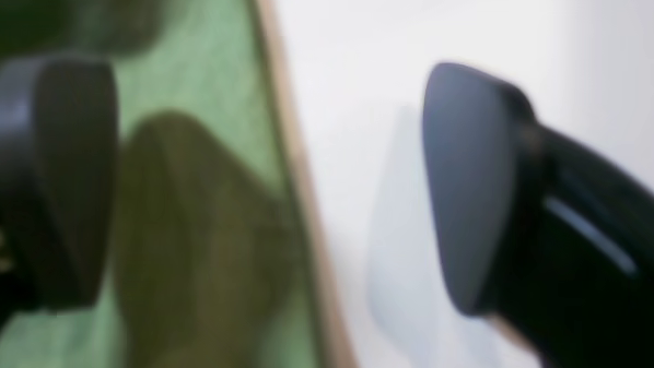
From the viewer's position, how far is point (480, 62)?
125 millimetres

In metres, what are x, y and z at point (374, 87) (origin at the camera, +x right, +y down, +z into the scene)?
(0.010, -0.020, 0.124)

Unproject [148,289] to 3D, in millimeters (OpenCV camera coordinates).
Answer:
(-31, 18, 102)

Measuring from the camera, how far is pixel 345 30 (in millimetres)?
125

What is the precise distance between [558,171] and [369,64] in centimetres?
5.6

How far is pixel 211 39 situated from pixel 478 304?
0.063 metres

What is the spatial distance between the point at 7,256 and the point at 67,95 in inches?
0.91

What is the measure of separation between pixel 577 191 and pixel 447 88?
27 mm

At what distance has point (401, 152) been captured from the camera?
0.401 ft

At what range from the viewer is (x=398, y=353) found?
11.6cm

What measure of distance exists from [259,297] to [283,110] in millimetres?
37

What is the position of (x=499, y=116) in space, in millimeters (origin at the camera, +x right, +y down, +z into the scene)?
(22, -9, 80)

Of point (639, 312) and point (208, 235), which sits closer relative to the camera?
point (639, 312)

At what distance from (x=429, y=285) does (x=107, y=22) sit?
0.260 ft

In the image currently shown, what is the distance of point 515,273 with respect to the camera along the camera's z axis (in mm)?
84

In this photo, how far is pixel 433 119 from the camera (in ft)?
0.326

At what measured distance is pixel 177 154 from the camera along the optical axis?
0.344 ft

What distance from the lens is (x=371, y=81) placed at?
124mm

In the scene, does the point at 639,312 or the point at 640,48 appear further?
the point at 640,48

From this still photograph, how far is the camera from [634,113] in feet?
0.404

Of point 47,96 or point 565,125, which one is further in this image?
point 565,125
